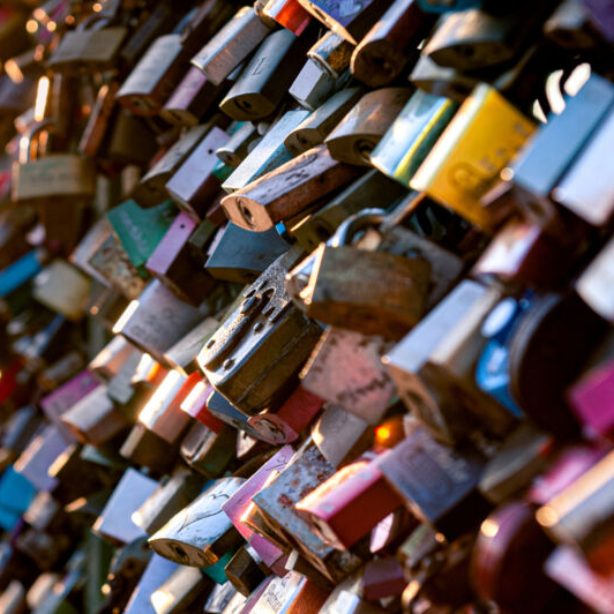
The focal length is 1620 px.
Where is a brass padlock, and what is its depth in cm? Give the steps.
Pixel: (260, 342)
Edges: (233, 404), (298, 252)
Size in the image = √((298 − 233)² + (404 − 252)²) = 165 px
Physical size ≈ 5.1 cm
Depth = focal length × physical size ÷ size in the image = 1620 × 5.1 ÷ 165 = 50.1 cm
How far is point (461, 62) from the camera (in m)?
0.424
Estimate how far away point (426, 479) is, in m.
0.420
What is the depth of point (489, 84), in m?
0.425
